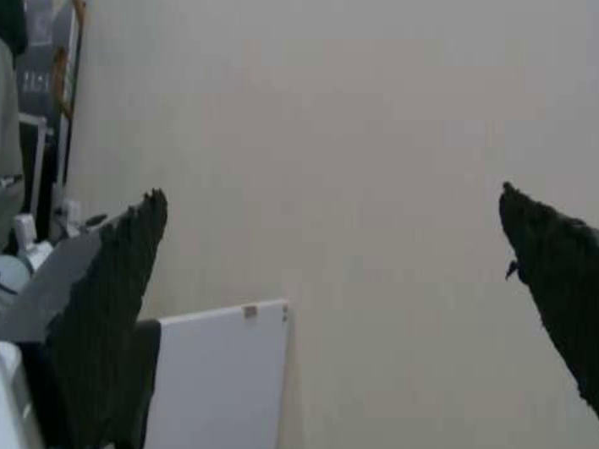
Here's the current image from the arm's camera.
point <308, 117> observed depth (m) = 1.079
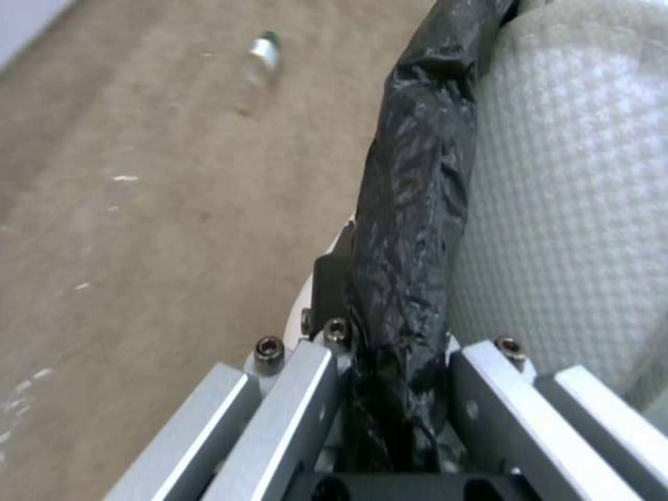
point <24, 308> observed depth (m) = 0.419
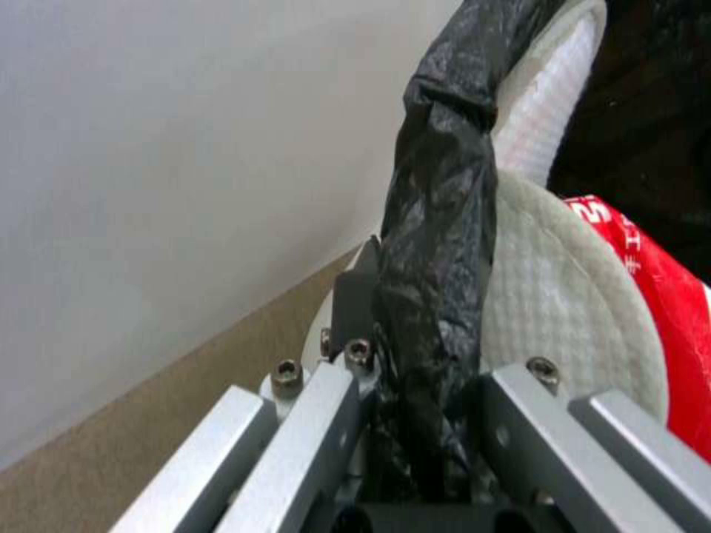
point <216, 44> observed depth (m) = 0.296
